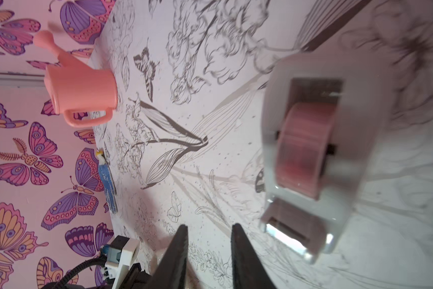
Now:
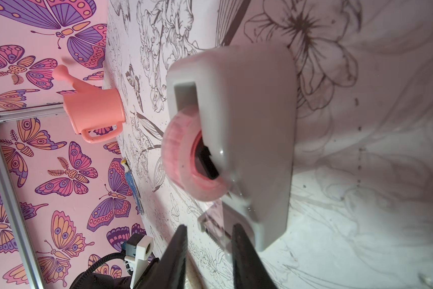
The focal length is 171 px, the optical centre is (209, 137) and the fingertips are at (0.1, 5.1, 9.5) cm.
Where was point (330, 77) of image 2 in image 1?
out of view
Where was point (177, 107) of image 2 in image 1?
[287, 101]
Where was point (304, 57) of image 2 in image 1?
[412, 76]
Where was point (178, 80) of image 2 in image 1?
[303, 73]
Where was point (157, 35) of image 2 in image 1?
[203, 24]
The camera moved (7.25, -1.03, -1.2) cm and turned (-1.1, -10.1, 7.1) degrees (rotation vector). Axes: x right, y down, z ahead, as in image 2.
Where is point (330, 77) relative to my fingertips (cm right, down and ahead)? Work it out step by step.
Same point in image 1: out of view, so can't triangulate
Depth: about 7.6 cm
Right of the camera: about 5.4 cm
Down from the camera: about -2.5 cm
Offset = (right, down, depth) - fingertips = (5.4, -2.5, 7.6) - (0.1, 5.1, 9.5) = (5.3, -7.6, -1.9) cm
If I closed now, would that point be between the fingertips? no
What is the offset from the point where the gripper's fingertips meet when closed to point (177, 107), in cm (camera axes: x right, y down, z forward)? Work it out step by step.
Same point in image 1: (287, 101)
Lens distortion: small
Without the rotation = (287, 101) rotated by (1.1, 10.1, -7.1) degrees = (321, 81)
Disparity in x = 321 - 177 = 144 px
Pixels from centre = 321 - 209 = 112 px
Depth = (focal length * move right - pixels from centre * move ahead) / disparity = (171 * 7.25 - 112 * (-1.2)) / 144 = (1239.75 - (-134.4)) / 144 = 1374.15 / 144 = 9.5 cm
Right of the camera = (x - centre x) * depth / focal length = (177 - 209) * 9.5 / 171 = -1.8 cm
Down from the camera = (y - centre y) * depth / focal length = (107 - 137) * 9.5 / 171 = -1.7 cm
Offset = (right, down, depth) - fingertips = (-1.8, -1.7, 9.5) - (0.1, 5.1, 9.5) = (-1.9, -6.8, 0.0) cm
If I closed now, would that point be between the fingertips? no
